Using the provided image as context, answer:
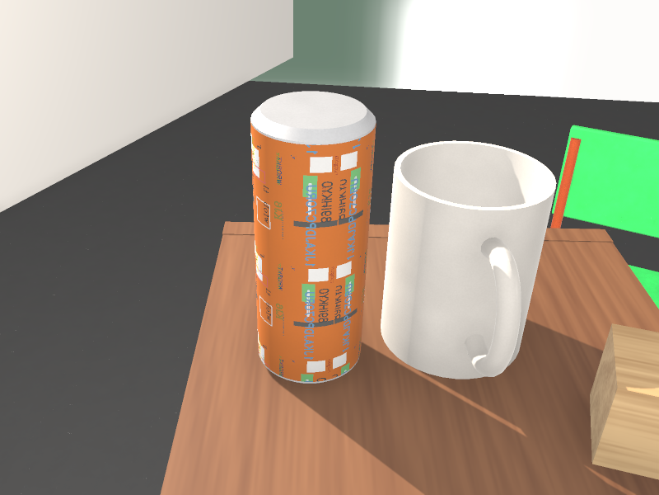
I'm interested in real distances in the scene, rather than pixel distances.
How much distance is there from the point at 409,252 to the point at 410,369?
0.066 meters

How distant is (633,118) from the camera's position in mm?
4380

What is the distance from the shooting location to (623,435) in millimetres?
289

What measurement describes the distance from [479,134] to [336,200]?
12.939ft

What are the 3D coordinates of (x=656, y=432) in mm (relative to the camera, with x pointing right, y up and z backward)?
(135, -77, -284)

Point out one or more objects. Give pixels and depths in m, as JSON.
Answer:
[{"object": "can", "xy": [311, 231], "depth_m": 0.289}]

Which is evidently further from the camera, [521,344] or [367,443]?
[521,344]

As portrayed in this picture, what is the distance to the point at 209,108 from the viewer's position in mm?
4316

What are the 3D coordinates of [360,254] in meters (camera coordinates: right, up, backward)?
(0.014, -0.003, -0.310)

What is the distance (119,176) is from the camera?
3460 mm

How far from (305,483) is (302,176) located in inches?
5.06

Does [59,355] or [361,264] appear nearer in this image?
[361,264]

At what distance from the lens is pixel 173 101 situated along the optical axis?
4.078 m

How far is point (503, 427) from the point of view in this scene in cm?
31.9

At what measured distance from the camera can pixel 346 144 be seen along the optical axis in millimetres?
273

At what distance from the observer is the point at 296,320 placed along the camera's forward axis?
315mm

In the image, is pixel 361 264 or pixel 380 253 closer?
pixel 361 264

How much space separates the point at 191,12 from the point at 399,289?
4029mm
